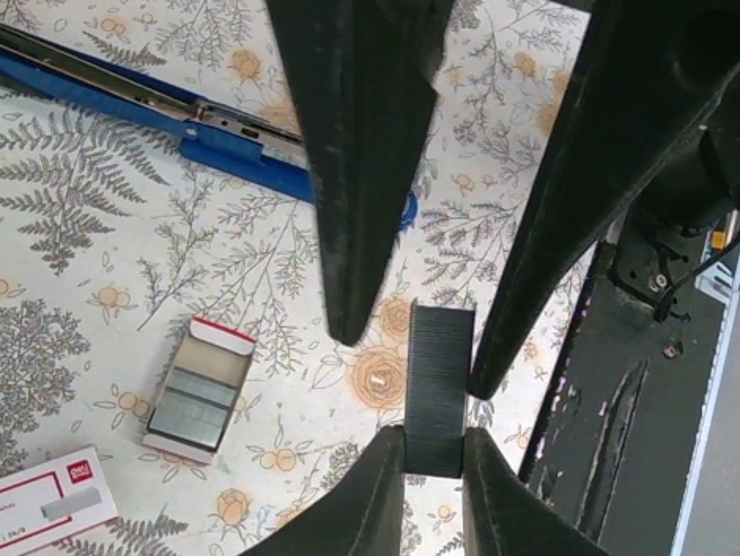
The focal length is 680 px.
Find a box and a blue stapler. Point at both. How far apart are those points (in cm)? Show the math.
Box: pixel (49, 501), depth ≈ 33.1 cm
Blue stapler: pixel (233, 142), depth ≈ 40.5 cm
Offset in the image plane ≈ 21.0 cm
Depth offset = 40.5 - 33.1 = 7.4 cm
Total distance = √(offset in the image plane² + depth offset²) = √(21.0² + 7.4²) = 22.3 cm
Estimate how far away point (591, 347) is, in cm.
49.1
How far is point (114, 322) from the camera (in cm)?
37.5
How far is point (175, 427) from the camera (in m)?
0.37
